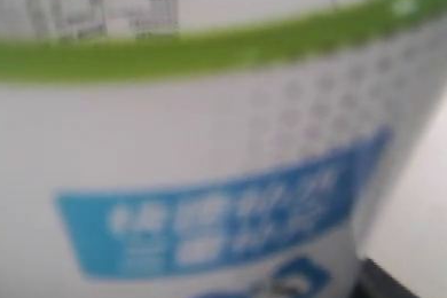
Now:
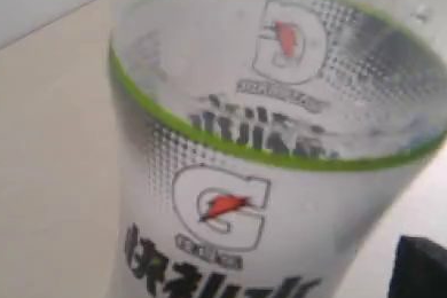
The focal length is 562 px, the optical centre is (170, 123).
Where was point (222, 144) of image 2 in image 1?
moved
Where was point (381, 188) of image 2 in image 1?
moved
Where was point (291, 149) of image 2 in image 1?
moved
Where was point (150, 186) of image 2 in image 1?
moved
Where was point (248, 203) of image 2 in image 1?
moved
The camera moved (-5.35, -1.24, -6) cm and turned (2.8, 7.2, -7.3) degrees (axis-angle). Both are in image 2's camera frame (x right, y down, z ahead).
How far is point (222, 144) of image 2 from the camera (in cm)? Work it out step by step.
Match in image 1: it moved, so can't triangulate
Depth ~ 9.4 cm
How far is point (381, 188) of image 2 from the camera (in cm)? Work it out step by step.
Match in image 1: it moved, so can't triangulate
Depth ~ 10.1 cm
